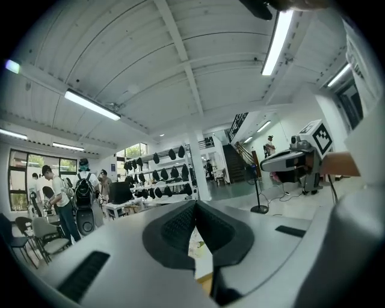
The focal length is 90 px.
Prompt: The spot at pixel [159, 81] further away than the spot at pixel [111, 139]? Yes or no?
Response: no

Prompt: Need the closer of the spot at pixel [233, 180] and the spot at pixel [134, 182] to the camera.
Response: the spot at pixel [134, 182]

Prompt: Estimate the true distance between the spot at pixel [134, 179] and the spot at pixel [182, 123].
Response: 2.11 m

Prompt: What's the depth of the spot at pixel [134, 179] in this frame?
Response: 2.21 m

Prompt: depth from camera for the spot at pixel [272, 108]
Response: 2.28 m

Prompt: What's the length of the vector from the spot at pixel [272, 108] to the spot at pixel [111, 139]?
Response: 5.86 m

Prompt: what depth is the spot at pixel [182, 123] at
Response: 2.60 m

